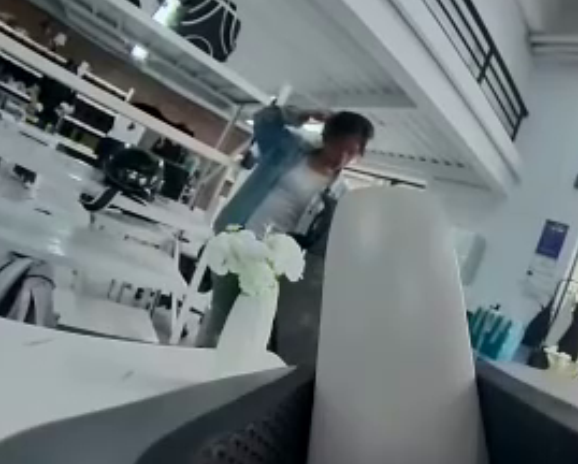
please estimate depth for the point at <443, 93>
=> Estimated at 94.1 in.
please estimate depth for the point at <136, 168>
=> Estimated at 69.9 in.
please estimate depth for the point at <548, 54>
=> Estimated at 130.0 in.
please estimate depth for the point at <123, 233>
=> Estimated at 90.6 in.
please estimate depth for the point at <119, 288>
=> Estimated at 104.0 in.
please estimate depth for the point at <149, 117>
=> Estimated at 63.9 in.
